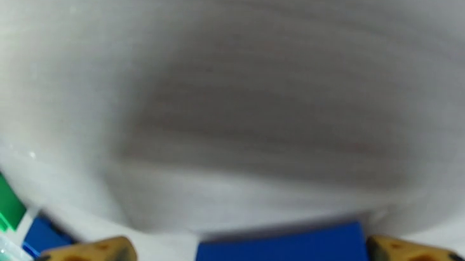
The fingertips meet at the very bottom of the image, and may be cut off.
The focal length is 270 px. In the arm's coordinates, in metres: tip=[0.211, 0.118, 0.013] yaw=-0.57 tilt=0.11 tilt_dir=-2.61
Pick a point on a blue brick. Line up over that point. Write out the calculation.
Blue brick: at (279, 256)
Where the gripper would land: (258, 256)
Gap right in the image ≈ 0.008 m
Gap up in the image ≈ 0.008 m
Image right, in the arm's axes = (cos(yaw), sin(yaw)) = (cos(-0.57), sin(-0.57)) = (0.842, -0.540)
Image up, in the arm's axes = (-sin(yaw), cos(yaw)) = (0.540, 0.842)
Move = gap right × image right + gap up × image up = 0.008 × (0.842, -0.540) + 0.008 × (0.540, 0.842) = (0.011, 0.002) m
Target = tip + move = (0.211, 0.118) + (0.011, 0.002) = (0.222, 0.120) m
Length of the move = √(0.011² + 0.002²) = 0.011 m
Lined up to begin with (within 0.02 m)? 0.011 < 0.02, so yes
